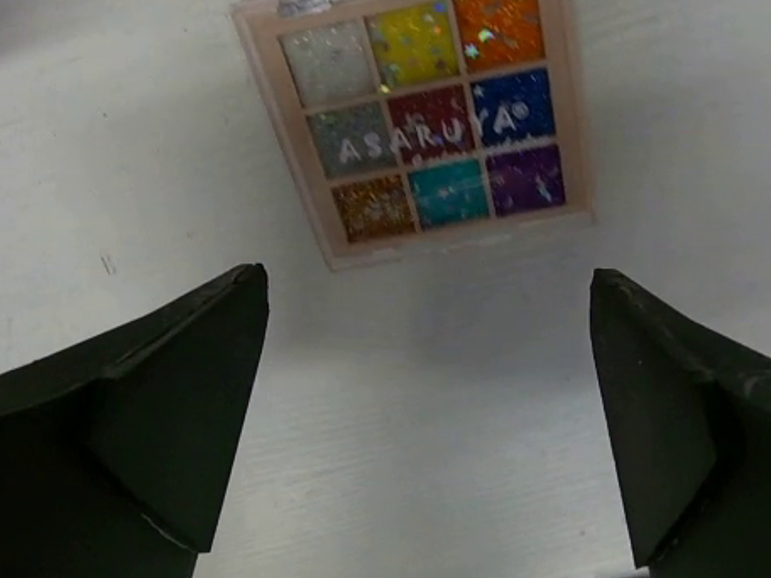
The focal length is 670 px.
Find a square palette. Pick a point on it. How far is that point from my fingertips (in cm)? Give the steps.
Where the fingertips would meet: pixel (424, 282), depth ≈ 14.9 cm
Square palette: pixel (421, 98), depth ≈ 15.5 cm
Ahead = object depth - fingertip depth = 15.5 - 14.9 = 0.6 cm
Right of the fingertips ≈ -0.1 cm
Down from the fingertips ≈ -4.2 cm
Total distance = √(ahead² + right² + down²) = √(0.6² + (-0.1)² + (-4.2)²) = 4.2 cm
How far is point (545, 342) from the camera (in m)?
0.199
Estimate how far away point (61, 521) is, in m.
0.073
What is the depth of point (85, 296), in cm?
18.6
